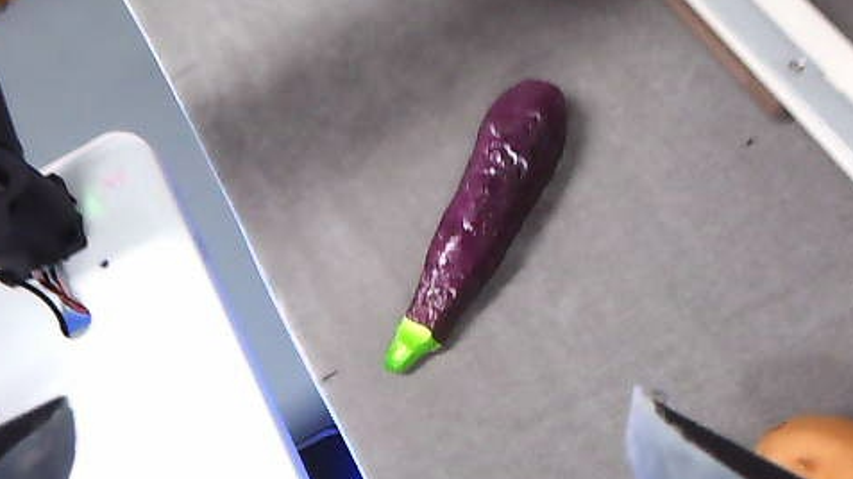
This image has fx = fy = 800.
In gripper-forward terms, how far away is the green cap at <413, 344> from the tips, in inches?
9.6 in.
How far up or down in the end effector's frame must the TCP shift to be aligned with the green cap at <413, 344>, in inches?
Move the gripper 4.4 in down.
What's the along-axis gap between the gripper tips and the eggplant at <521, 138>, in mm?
Approximately 282 mm.
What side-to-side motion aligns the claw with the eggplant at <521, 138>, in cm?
Just about 8.0 cm to the right.
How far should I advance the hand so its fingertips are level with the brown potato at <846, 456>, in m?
The brown potato at <846, 456>: 0.148 m.
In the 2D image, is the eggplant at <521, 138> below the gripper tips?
No.
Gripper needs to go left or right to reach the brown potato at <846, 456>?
Right.
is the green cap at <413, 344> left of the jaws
No.
